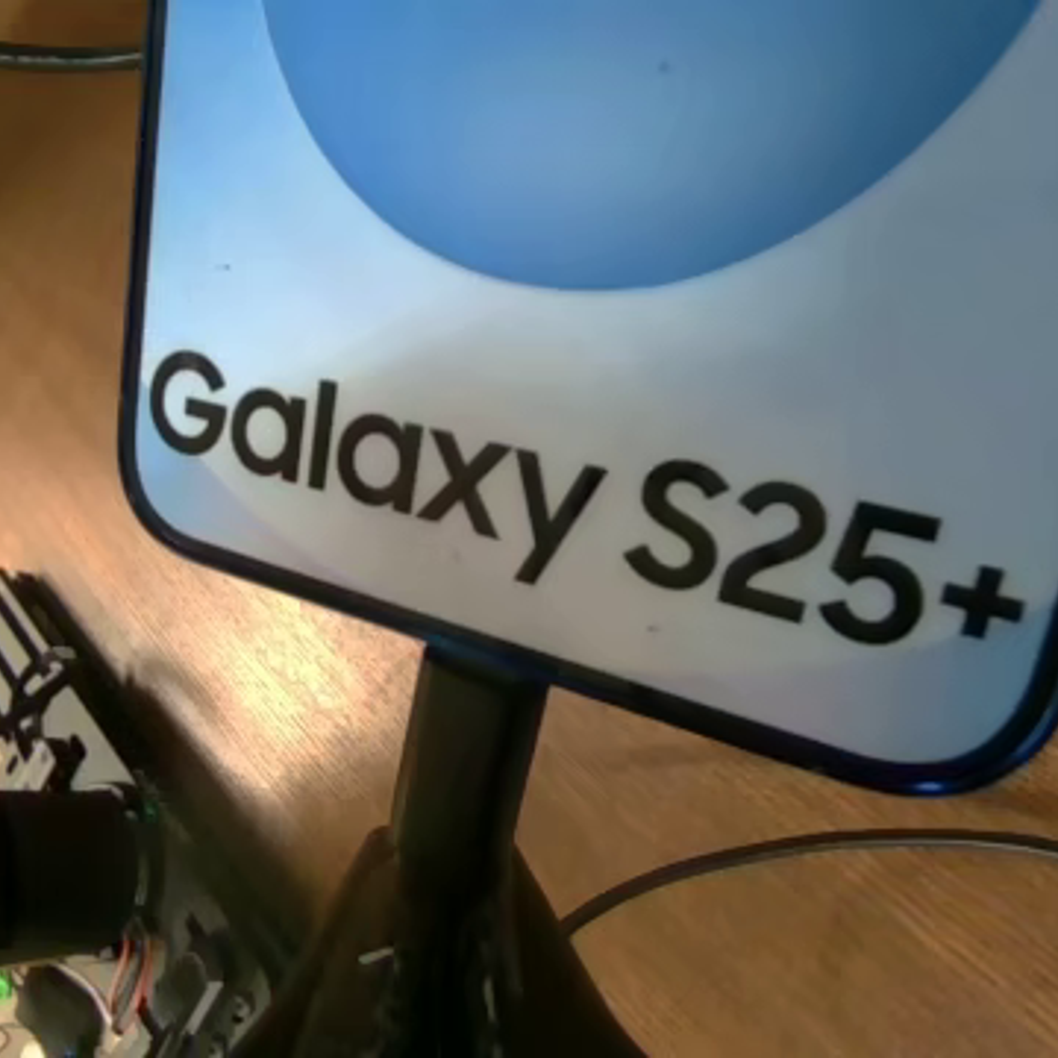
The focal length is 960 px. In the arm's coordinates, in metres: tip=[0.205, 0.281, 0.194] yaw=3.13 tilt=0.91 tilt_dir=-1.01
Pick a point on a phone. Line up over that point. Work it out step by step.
Phone: pixel (671, 304)
Where the gripper would land: (894, 845)
Gap right in the image ≈ 0.039 m, after correcting for the viewing angle (in raw pixels, the point is left of the landing spot)
Gap up in the image ≈ 0.036 m
Image right, in the arm's axes = (cos(yaw), sin(yaw)) = (cos(3.13), sin(3.13)) = (-1.000, 0.012)
Image up, in the arm's axes = (-sin(yaw), cos(yaw)) = (-0.012, -1.000)
Move = gap right × image right + gap up × image up = 0.039 × (-1.000, 0.012) + 0.036 × (-0.012, -1.000) = (-0.039, -0.036) m
Goal = tip + move = (0.205, 0.281) + (-0.039, -0.036) = (0.166, 0.245) m
Length of the move = √((-0.039)² + (-0.036)²) = 0.053 m
Lined up before the move (within 0.02 m)? 0.053 ≥ 0.02, so no
